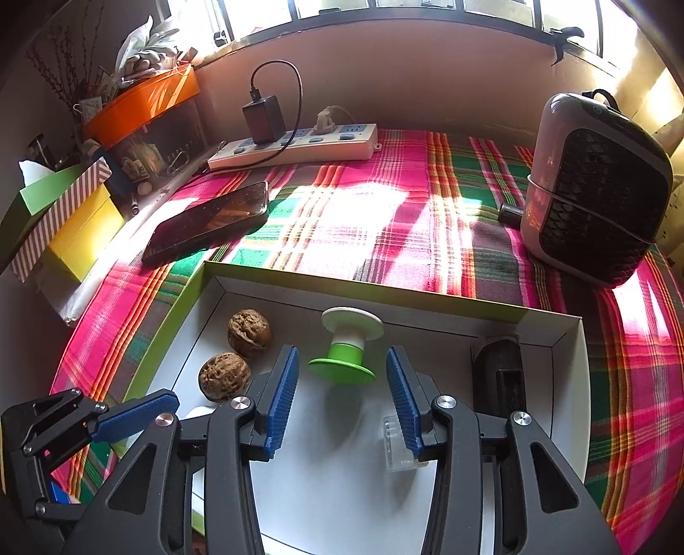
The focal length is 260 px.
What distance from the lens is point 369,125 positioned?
1.017 feet

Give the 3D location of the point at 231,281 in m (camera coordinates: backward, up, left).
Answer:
(-0.175, 0.004, 0.076)

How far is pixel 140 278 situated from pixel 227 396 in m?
0.206

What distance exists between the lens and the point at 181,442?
0.199ft

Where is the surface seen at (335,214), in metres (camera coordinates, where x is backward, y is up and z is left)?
(-0.231, 0.065, 0.004)

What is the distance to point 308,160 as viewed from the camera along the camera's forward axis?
12.27 inches

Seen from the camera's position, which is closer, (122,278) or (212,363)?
(212,363)

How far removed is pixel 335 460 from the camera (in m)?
0.113

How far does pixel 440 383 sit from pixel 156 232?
33.7cm

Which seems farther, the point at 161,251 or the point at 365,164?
the point at 365,164

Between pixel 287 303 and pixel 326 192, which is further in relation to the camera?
pixel 326 192

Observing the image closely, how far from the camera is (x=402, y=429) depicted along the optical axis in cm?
8.3

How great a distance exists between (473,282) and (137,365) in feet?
0.890

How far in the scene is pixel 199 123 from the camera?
0.431 m

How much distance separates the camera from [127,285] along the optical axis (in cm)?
23.1

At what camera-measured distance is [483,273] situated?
169 millimetres

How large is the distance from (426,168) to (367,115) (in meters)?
0.208

